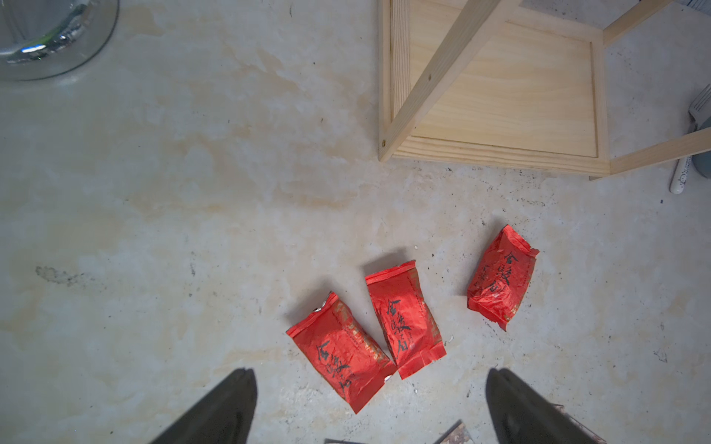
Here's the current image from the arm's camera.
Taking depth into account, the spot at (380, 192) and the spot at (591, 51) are 335 mm apart.
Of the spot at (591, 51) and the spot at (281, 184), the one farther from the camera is the spot at (591, 51).
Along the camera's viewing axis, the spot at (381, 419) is 252 mm out.
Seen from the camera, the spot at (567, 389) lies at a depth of 307 mm.
